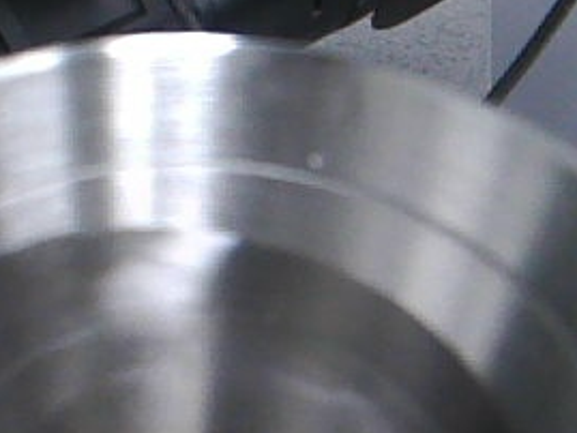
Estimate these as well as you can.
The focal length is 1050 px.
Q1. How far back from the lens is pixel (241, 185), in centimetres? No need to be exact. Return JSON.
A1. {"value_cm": 13}

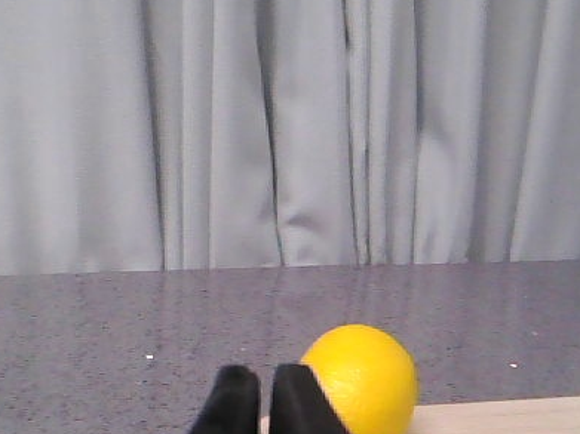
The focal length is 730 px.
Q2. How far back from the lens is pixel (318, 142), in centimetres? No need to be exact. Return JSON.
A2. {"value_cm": 75}

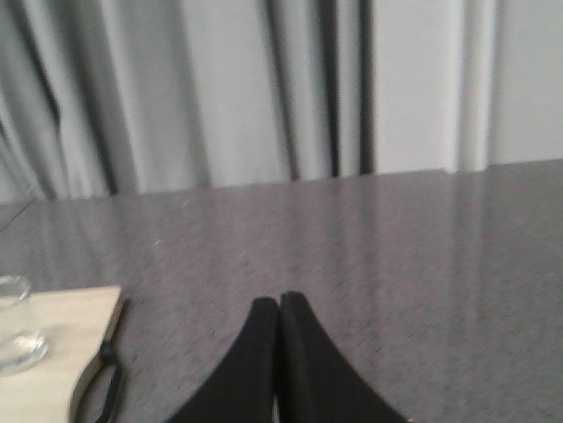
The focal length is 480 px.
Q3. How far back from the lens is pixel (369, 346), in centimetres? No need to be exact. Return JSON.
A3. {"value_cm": 41}

